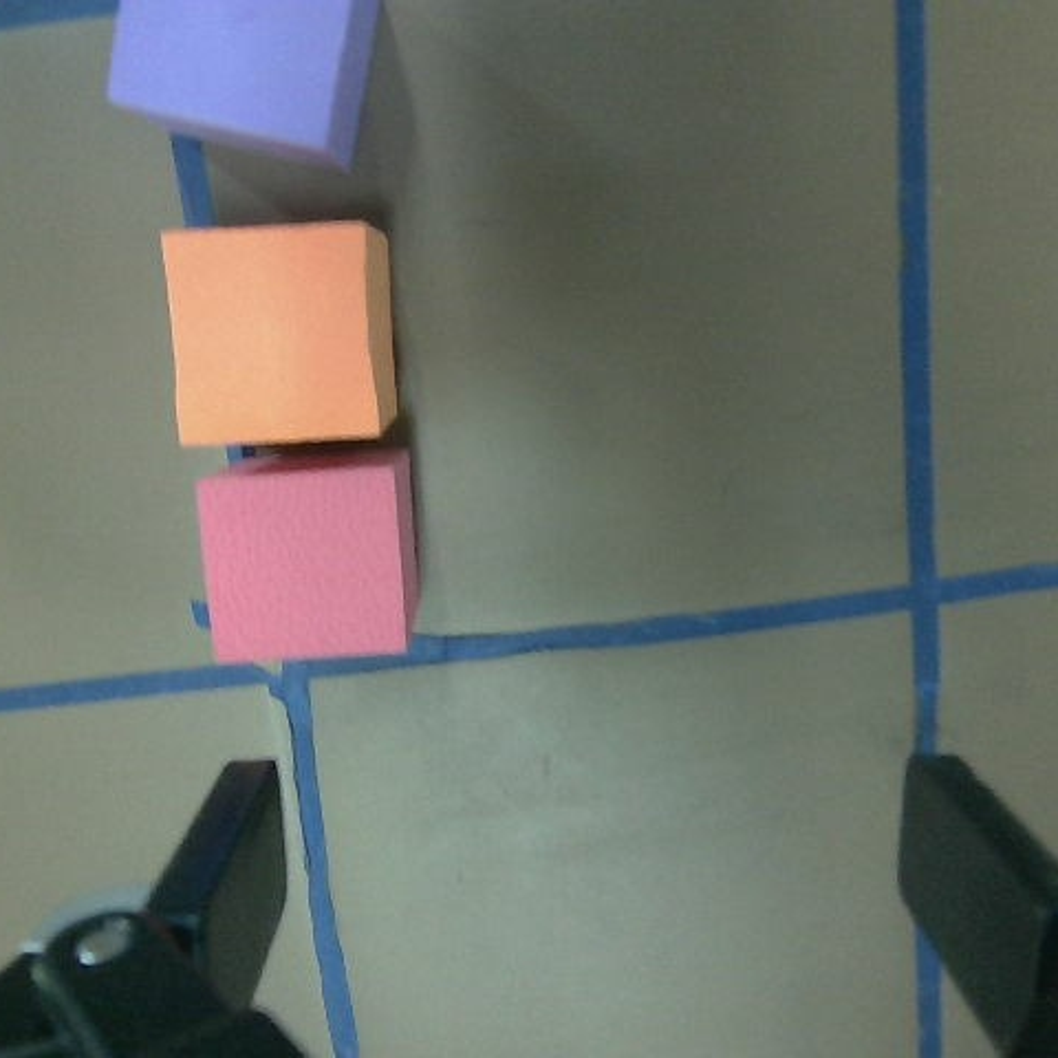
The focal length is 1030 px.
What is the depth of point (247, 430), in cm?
30.5
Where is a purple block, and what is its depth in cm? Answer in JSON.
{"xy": [258, 76], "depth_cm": 27.7}
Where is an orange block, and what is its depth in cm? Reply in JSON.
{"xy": [283, 309], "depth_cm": 29.7}
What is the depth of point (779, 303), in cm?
35.6
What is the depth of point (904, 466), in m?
0.370
